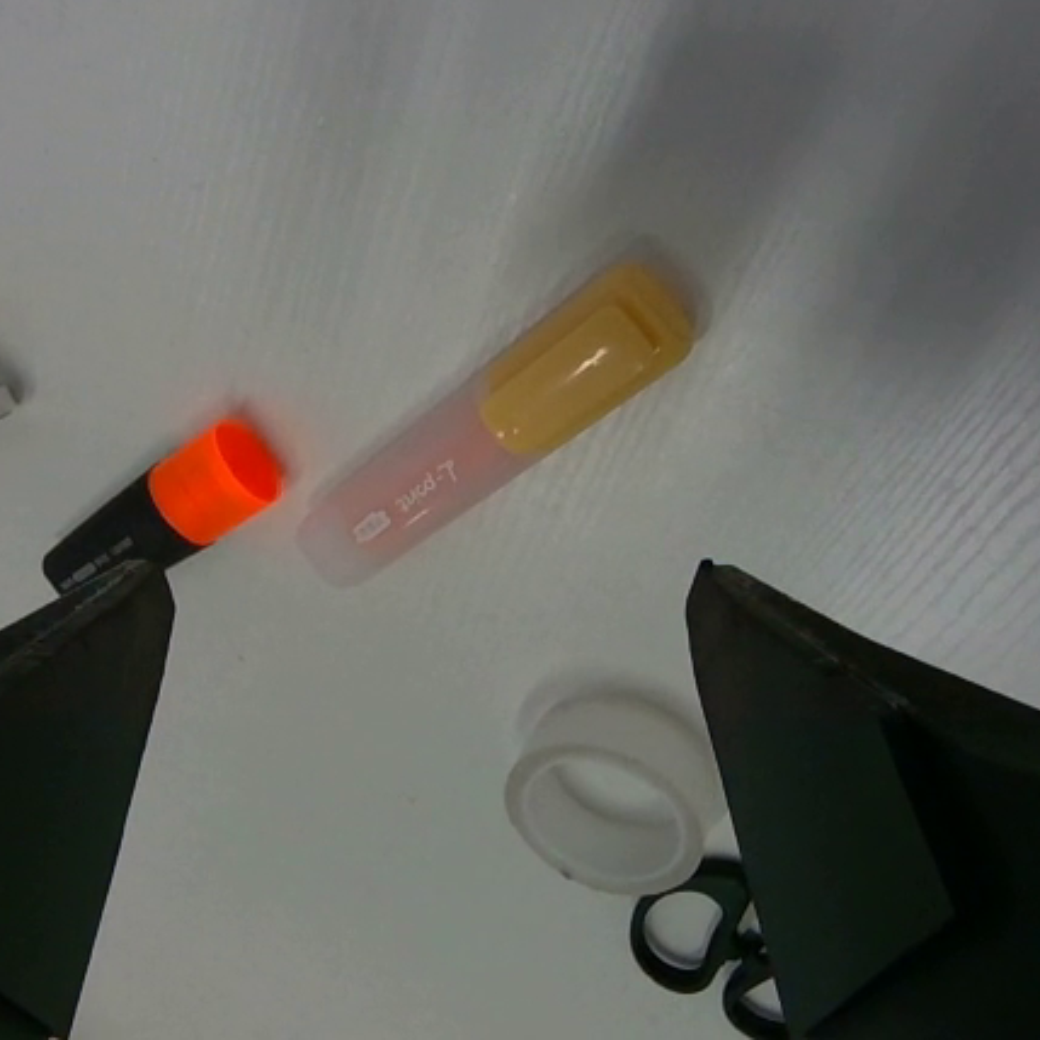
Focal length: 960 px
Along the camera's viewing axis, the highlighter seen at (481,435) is 8 in out.
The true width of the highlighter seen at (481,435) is 1 in.
